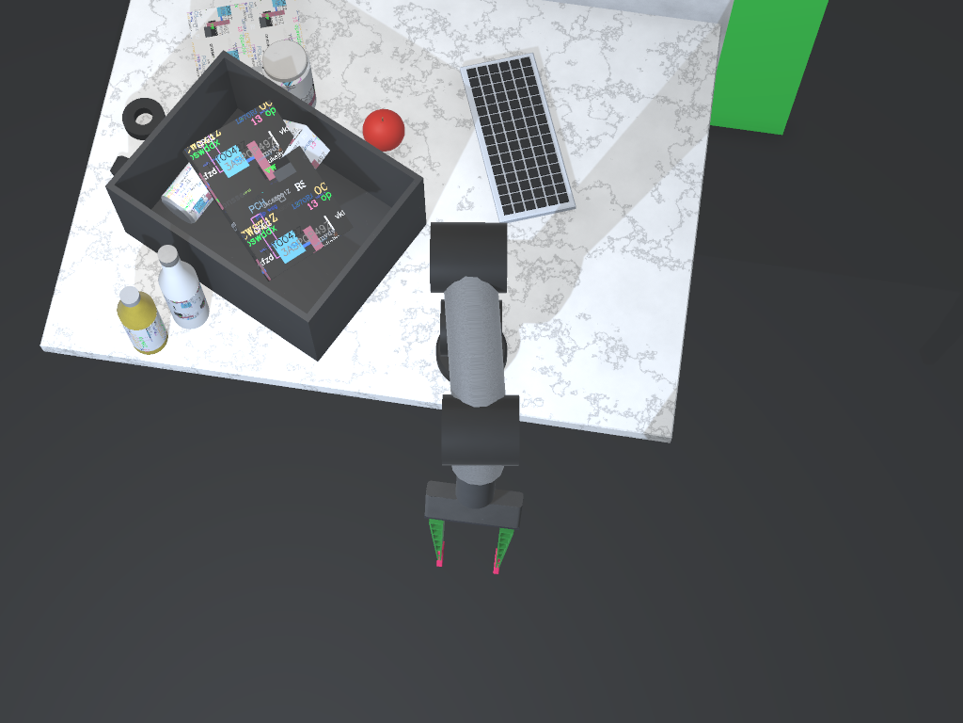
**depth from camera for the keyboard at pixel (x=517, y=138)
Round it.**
10 ft.

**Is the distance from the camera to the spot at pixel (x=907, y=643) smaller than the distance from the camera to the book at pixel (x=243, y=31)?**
No.

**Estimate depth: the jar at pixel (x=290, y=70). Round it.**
9 ft.

